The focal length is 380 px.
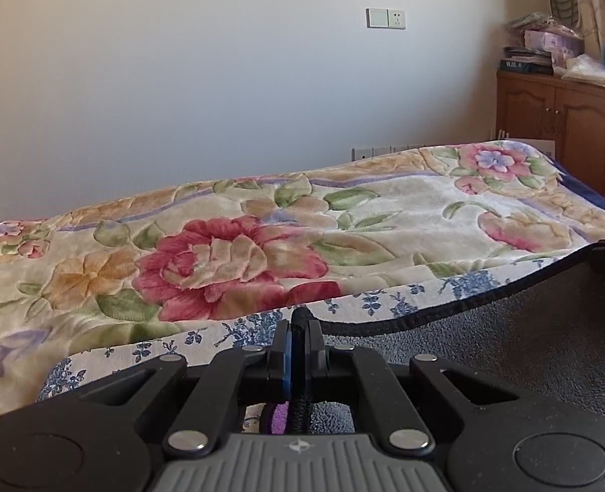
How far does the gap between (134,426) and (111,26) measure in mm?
1502

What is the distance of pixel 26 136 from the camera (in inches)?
46.64

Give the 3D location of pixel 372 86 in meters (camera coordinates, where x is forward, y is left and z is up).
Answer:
(1.408, -0.285, 0.646)

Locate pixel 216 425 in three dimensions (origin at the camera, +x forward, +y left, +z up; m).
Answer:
(0.063, 0.016, -0.034)

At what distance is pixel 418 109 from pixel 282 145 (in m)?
0.610

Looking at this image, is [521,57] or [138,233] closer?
[138,233]

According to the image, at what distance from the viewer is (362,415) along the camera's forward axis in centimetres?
7.5

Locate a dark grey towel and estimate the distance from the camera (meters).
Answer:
(524,348), 0.189 meters

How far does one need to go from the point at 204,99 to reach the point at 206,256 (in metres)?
1.002

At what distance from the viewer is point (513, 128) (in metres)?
1.455

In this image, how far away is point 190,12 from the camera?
45.02 inches

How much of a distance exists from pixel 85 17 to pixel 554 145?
1.906 metres

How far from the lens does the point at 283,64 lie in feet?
4.285

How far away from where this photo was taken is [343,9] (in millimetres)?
1245

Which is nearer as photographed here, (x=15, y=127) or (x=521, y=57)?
(x=15, y=127)

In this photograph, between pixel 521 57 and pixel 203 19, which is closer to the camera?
pixel 203 19

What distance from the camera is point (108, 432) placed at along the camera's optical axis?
0.189 ft

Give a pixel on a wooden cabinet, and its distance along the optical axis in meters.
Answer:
(599, 147), 0.990 meters

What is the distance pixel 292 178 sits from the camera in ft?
2.349
